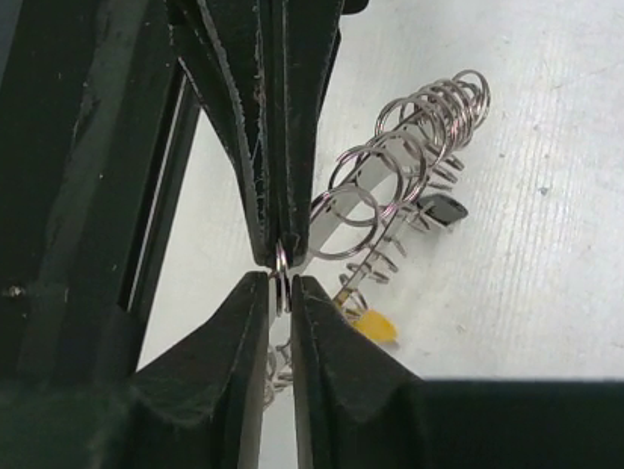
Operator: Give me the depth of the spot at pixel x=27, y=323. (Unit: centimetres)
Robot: 40.5 centimetres
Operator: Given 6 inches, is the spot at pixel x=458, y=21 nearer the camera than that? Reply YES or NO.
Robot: NO
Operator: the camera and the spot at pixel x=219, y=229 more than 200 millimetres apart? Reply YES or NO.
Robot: YES
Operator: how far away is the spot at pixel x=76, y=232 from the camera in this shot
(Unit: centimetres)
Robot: 40.4 centimetres
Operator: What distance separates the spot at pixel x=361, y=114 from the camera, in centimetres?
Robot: 37.4 centimetres
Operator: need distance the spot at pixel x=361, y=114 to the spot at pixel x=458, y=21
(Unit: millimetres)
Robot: 82 millimetres
